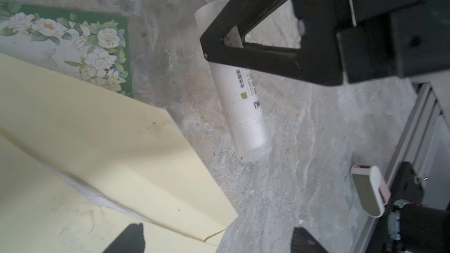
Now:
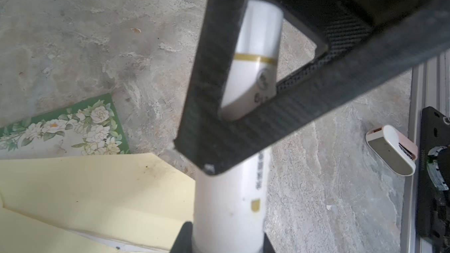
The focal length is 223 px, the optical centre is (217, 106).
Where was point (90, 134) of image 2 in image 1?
[91, 56]
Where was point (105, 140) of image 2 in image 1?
[107, 70]
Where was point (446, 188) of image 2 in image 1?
[398, 238]
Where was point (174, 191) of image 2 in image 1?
[172, 161]
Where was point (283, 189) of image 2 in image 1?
[267, 191]
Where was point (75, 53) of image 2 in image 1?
out of view
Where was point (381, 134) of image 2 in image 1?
[367, 172]
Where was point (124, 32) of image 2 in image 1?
out of view
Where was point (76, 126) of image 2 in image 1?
[76, 40]
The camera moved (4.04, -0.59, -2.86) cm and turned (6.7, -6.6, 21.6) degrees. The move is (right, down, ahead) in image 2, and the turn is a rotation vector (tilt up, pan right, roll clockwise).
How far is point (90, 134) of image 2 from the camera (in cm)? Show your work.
Match in image 1: (91, 56)
Lens distortion: small
Corrected for the turn = (91, 56) rotated by (-6.7, 6.6, -21.6) degrees = (119, 126)
Disparity in x = 119 - 90 = 29 px
Pixels from centre = 119 - 217 = -98 px
Depth = (focal length * move right - pixels from centre * move ahead) / disparity = (223 * 4.04 - (-98) * (-2.86)) / 29 = (900.92 - 280.28) / 29 = 620.64 / 29 = 21.4 cm
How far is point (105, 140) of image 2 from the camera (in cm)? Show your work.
Match in image 1: (107, 70)
Lens distortion: small
Corrected for the turn = (107, 70) rotated by (-6.7, 6.6, -21.6) degrees = (137, 133)
Disparity in x = 137 - 105 = 32 px
Pixels from centre = 137 - 217 = -80 px
Depth = (focal length * move right - pixels from centre * move ahead) / disparity = (223 * 4.04 - (-80) * (-2.86)) / 32 = (900.92 - 228.8) / 32 = 672.12 / 32 = 21.0 cm
